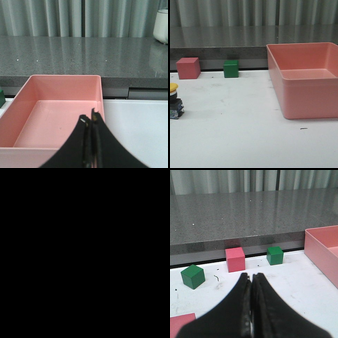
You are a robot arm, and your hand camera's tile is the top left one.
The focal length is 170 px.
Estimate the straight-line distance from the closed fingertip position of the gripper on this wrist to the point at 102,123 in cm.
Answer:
2.2

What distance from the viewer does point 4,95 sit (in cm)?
66.4

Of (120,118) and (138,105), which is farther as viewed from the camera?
(138,105)

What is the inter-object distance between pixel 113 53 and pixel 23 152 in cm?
62.9

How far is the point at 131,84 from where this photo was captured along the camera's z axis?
0.611 meters

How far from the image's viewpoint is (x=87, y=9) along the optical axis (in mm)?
1081

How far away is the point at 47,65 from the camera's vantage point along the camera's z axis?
0.692 m

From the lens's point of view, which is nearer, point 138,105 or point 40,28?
point 138,105

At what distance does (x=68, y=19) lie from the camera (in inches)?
44.75

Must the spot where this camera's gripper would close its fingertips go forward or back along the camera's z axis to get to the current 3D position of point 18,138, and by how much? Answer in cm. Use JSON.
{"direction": "forward", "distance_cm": 35.7}

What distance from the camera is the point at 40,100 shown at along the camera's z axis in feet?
2.084

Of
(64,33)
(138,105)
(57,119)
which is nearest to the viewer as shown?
(57,119)

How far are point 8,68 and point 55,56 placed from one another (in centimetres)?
20.9

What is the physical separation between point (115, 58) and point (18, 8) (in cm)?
76.5

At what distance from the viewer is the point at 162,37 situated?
94.2cm

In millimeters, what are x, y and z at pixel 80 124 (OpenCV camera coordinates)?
(-2, 23, 97)

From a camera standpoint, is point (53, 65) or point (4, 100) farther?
point (53, 65)

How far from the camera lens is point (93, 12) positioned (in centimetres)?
110.0

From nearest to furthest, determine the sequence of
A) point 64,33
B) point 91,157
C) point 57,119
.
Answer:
point 91,157
point 57,119
point 64,33

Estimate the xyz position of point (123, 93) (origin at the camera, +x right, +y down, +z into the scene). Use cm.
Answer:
(15.0, 3.5, 64.3)

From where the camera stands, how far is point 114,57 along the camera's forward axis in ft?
2.565

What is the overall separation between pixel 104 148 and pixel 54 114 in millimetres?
504

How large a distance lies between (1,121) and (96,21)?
93.1 cm

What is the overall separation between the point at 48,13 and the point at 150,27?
67.1 centimetres

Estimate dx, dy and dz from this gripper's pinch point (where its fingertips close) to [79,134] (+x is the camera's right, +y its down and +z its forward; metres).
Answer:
(-0.007, -0.004, -0.031)

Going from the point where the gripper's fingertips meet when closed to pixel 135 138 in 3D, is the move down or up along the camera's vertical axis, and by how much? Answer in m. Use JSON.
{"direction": "down", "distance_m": 0.120}

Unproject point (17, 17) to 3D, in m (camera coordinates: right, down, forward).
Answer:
(-0.435, -0.440, 1.145)
